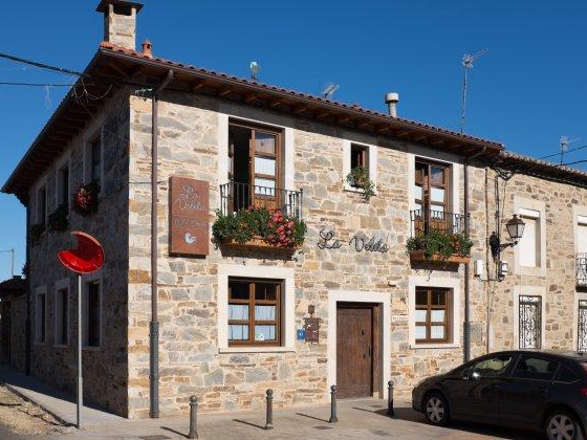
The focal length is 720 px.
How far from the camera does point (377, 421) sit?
1208 cm

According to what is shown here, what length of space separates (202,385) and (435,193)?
23.9 feet

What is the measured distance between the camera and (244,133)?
45.7ft

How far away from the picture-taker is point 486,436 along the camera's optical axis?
1094 cm

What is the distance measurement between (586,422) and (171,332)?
6.50 metres

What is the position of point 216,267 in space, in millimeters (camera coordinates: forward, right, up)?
(12656, -1360, -842)

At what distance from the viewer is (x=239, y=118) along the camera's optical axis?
1329 cm

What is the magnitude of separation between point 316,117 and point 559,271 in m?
8.52

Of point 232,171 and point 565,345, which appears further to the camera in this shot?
point 565,345

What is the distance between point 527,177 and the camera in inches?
724

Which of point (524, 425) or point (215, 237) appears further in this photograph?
point (215, 237)

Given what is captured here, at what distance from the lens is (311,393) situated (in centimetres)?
1380

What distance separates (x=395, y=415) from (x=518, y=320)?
20.0ft

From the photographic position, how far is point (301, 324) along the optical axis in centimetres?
1373

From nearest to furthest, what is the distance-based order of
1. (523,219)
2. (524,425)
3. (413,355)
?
(524,425)
(413,355)
(523,219)

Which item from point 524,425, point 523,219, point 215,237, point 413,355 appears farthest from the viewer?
point 523,219

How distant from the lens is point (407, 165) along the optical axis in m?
15.8

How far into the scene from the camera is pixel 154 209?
12.0m

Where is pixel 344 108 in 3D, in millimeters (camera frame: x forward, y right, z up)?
(14155, 1002, 2201)

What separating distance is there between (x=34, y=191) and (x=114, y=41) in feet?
31.2

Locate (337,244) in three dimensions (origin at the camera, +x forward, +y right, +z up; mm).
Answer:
(14365, 870, -493)

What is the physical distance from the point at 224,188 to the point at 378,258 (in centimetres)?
398

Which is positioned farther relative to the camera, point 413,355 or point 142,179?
point 413,355
